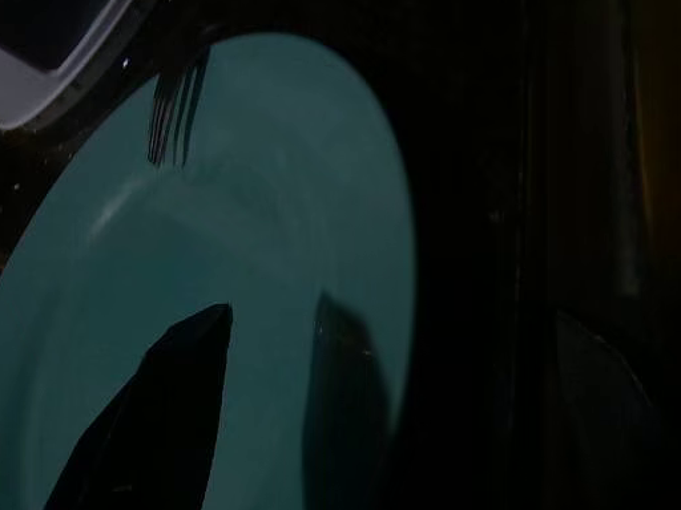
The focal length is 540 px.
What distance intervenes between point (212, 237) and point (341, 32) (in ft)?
0.270

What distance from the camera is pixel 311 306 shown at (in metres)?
0.134

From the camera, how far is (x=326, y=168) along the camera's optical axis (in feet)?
0.455

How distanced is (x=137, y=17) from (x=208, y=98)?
16.5cm

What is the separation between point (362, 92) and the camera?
131 mm

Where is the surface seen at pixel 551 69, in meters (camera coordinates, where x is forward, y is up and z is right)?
(0.134, 0.047, 0.053)

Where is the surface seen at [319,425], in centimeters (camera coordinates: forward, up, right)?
(11.7, -3.7, -0.4)

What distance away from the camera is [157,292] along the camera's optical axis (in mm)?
186

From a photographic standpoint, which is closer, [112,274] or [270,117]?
[270,117]

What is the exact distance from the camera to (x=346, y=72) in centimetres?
13.7

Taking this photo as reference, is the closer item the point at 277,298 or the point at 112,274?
the point at 277,298

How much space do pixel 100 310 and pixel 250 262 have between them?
8.0cm

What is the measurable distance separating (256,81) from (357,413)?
0.109 meters

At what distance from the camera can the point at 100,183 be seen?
0.727 feet

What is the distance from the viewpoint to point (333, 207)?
13.4 centimetres

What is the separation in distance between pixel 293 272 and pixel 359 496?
61 millimetres

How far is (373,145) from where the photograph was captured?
0.125m

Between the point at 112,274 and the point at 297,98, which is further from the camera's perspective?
the point at 112,274

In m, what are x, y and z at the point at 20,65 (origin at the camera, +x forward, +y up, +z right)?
(0.305, 0.107, -0.181)

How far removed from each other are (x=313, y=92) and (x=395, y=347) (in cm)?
7.7

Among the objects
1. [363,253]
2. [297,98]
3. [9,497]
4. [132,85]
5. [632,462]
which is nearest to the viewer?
[632,462]

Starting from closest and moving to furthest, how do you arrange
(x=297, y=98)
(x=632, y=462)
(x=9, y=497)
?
(x=632, y=462) < (x=297, y=98) < (x=9, y=497)

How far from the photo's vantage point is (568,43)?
0.447ft
